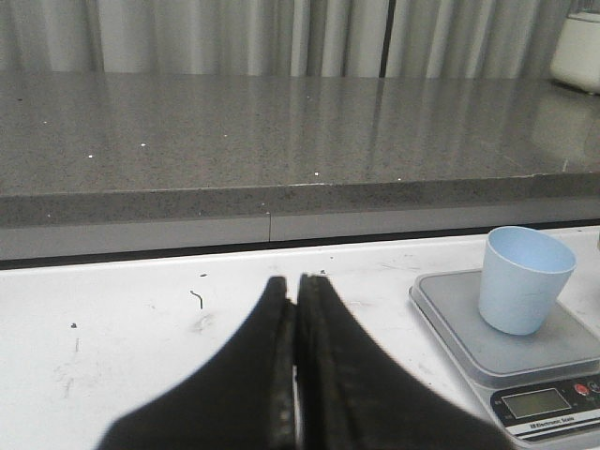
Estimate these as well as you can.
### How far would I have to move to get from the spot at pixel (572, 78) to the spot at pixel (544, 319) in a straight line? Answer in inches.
~37.1 inches.

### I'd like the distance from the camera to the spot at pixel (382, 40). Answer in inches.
~45.9 inches.

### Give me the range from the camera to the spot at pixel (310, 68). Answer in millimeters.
~1193 millimeters.

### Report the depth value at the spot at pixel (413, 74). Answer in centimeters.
~124.1 centimeters.

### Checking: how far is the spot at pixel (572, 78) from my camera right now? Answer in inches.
~45.5 inches.

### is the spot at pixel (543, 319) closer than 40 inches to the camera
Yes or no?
Yes.

